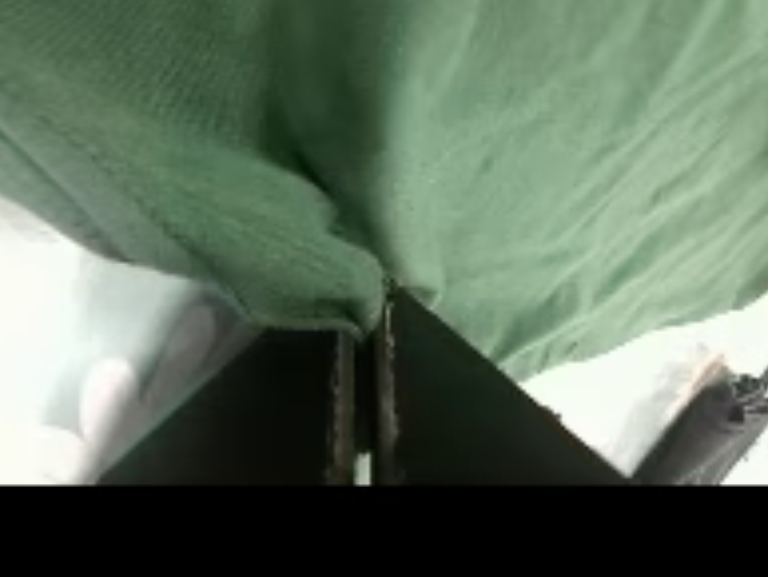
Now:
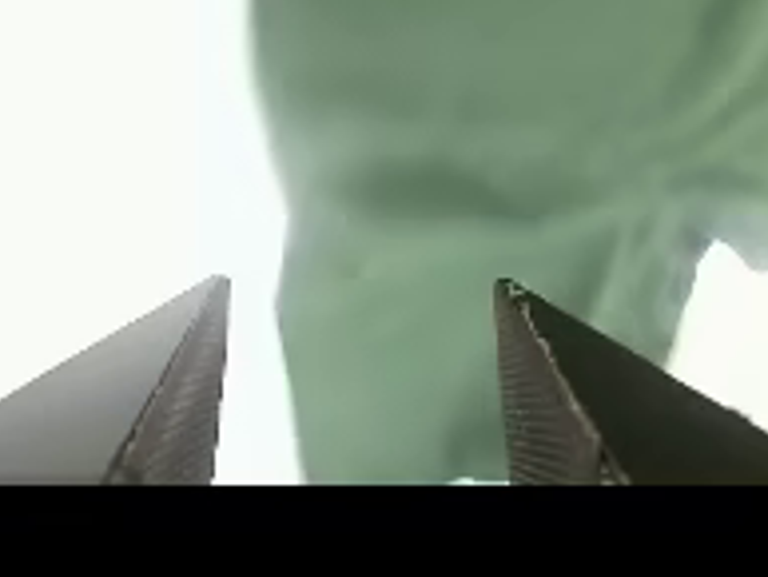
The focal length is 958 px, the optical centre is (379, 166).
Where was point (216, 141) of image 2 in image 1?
out of view
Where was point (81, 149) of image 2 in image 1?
out of view
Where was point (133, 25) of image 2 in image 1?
out of view
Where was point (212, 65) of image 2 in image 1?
out of view
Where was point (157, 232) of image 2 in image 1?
out of view
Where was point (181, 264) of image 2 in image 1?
out of view
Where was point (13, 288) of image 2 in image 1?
out of view
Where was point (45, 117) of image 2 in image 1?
out of view
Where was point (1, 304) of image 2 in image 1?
out of view
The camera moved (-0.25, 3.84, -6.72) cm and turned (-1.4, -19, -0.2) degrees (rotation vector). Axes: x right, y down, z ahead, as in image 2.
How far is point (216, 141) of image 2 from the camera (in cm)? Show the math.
Same point in image 1: out of view, so can't triangulate
Depth by eye: about 23.0 cm
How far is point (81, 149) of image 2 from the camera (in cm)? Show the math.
Same point in image 1: out of view, so can't triangulate
Depth by eye: about 21.4 cm
